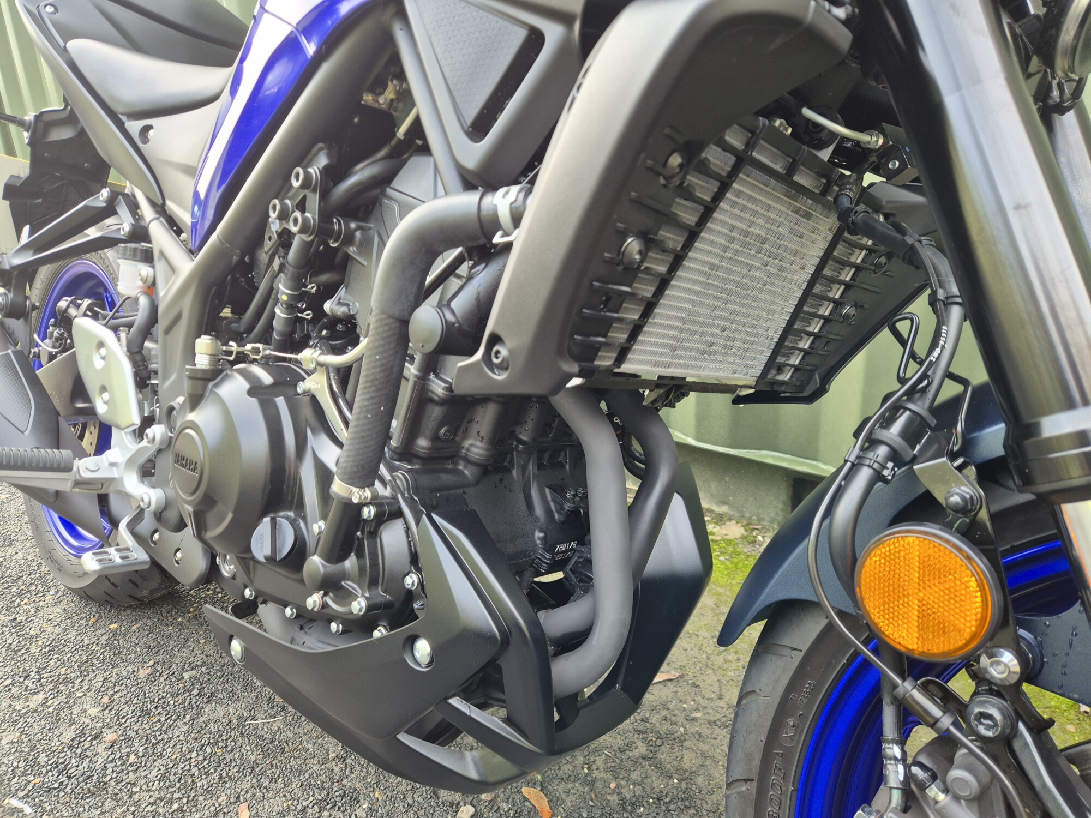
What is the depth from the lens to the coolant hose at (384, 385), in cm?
49.5
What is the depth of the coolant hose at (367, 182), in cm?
68.1
